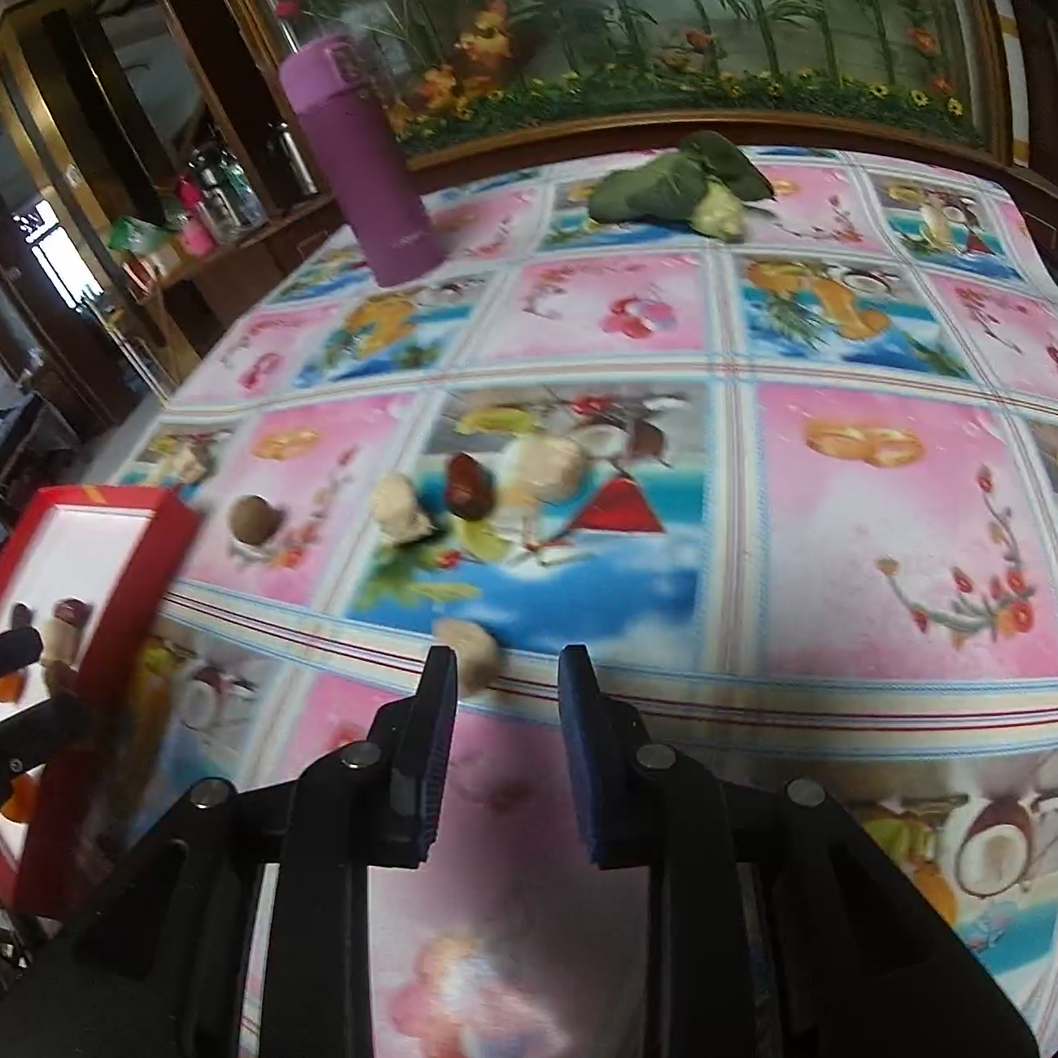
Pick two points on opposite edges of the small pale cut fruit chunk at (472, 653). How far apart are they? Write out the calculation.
Physical size ≈ 2.2 cm
Edge pixels: (457, 619), (487, 686)
Apparent size = √((487 − 457)² + (686 − 619)²) = 73 px
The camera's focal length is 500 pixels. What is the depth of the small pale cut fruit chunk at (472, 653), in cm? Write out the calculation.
Depth = focal length × physical size / apparent size = 500 × 2.2 / 73 = 15.1 cm
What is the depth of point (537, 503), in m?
0.185
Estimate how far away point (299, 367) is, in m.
0.329
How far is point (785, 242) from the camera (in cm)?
26.3
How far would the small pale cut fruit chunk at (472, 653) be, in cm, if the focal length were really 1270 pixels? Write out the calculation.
Depth = focal length × physical size / apparent size = 1270 × 2.2 / 73 = 38.3 cm
